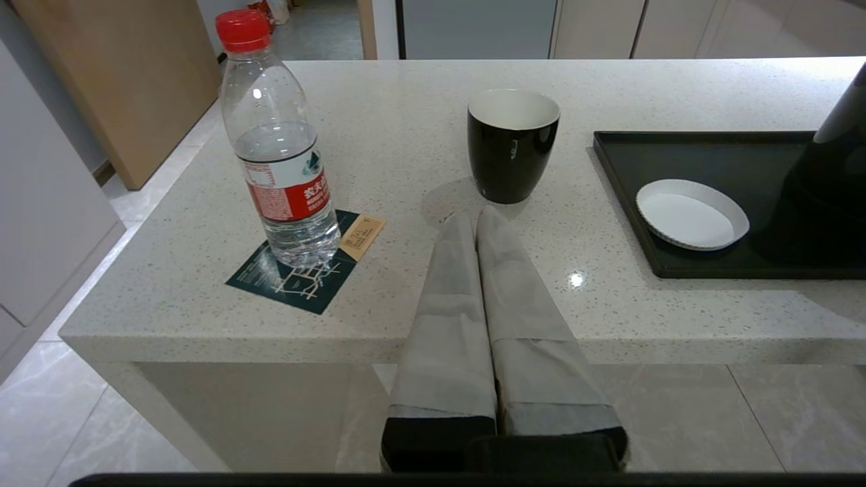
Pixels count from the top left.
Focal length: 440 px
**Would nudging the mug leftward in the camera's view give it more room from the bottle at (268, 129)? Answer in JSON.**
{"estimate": "no"}

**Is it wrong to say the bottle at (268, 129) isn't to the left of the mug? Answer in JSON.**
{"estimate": "yes"}

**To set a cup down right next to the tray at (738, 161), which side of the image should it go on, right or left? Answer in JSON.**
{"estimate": "right"}

